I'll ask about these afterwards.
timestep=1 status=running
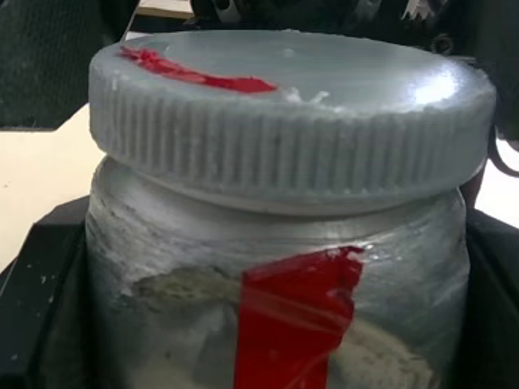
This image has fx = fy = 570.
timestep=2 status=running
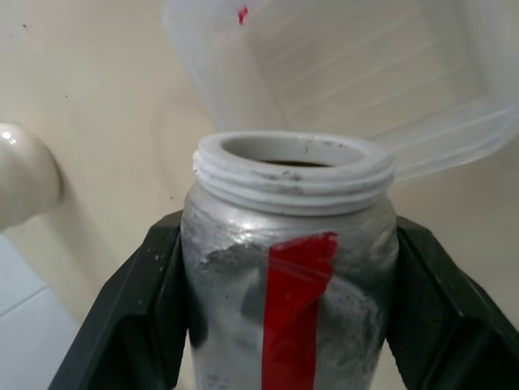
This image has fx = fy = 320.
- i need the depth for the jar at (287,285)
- Approx. 5.9 centimetres.
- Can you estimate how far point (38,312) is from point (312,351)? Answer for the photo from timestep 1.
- Approx. 3.1 centimetres.
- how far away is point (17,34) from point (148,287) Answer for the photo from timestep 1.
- Approx. 4.1 centimetres.
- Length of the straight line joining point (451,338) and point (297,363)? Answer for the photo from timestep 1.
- Approx. 2.2 centimetres.
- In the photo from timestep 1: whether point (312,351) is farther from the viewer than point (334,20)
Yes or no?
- No.
